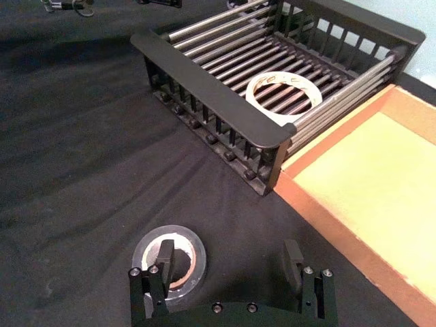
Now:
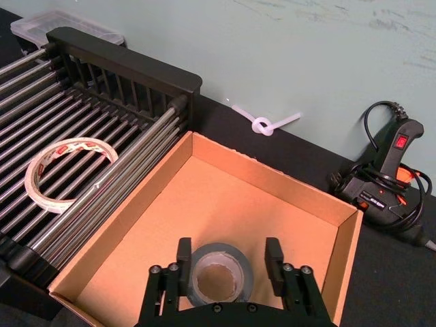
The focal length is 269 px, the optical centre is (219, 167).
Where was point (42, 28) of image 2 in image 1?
out of view
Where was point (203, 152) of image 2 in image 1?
[395, 109]
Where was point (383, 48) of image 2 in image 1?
out of view
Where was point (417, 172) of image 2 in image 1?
out of view
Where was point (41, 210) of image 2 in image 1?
hidden
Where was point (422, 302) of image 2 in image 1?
out of view
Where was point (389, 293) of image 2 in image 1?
out of view
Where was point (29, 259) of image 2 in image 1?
[294, 131]
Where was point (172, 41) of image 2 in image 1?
[380, 4]
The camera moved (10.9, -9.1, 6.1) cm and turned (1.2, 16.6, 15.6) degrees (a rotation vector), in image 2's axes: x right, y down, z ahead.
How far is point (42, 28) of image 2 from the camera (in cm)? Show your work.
Match in image 1: out of view, so can't triangulate
Depth ≈ 41.2 cm
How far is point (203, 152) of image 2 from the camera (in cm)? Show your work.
Match in image 1: (395, 109)
Lens distortion: small
Without the rotation = (395, 109) rotated by (-1.2, -16.6, -15.6) degrees = (282, 92)
Shift in x = 282 - 203 = 79 px
Pixels from centre = 282 - 219 = 63 px
Depth = (focal length × move right - pixels from centre × move ahead) / shift = (269 × 10.9 - 63 × 6.1) / 79 = (2932.1 - 384.3) / 79 = 2547.8 / 79 = 32.3 cm
